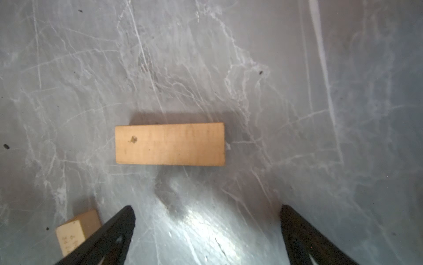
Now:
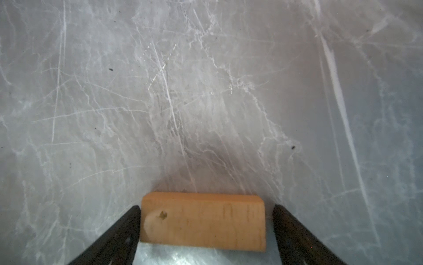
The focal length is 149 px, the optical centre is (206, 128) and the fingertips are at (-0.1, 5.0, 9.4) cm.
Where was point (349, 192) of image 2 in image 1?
[316, 113]
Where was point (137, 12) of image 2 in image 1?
out of view
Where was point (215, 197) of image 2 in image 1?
[181, 124]
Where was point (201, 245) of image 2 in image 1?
[167, 162]
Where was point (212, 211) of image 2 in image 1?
[176, 133]
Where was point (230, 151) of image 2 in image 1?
[198, 82]
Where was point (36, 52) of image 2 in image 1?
[12, 3]
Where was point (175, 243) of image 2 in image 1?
[145, 162]
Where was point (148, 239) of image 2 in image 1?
[123, 160]
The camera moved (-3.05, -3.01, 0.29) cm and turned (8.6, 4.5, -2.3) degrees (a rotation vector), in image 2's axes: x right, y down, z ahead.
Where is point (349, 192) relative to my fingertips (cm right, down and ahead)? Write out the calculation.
In image 1: (316, 113)
Lens distortion: small, but non-square pixels can throw off triangulation
Depth ≈ 9.6 cm
Right of the camera ≈ 9.2 cm
Down from the camera ≈ 3.9 cm
Offset = (right, down, depth) − fingertips = (9.2, 3.9, 9.6) − (-0.1, 5.0, 9.4) = (9.3, -1.1, 0.2) cm
Would the fingertips close on that exact spot? no
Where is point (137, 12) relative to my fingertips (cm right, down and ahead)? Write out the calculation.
In image 1: out of view, so can't triangulate
Depth ≈ 12.6 cm
Right of the camera ≈ -5.9 cm
Down from the camera ≈ -9.2 cm
Offset = (right, down, depth) − fingertips = (-5.9, -9.2, 12.6) − (-0.1, 5.0, 9.4) = (-5.8, -14.2, 3.2) cm
Would the fingertips close on that exact spot? no
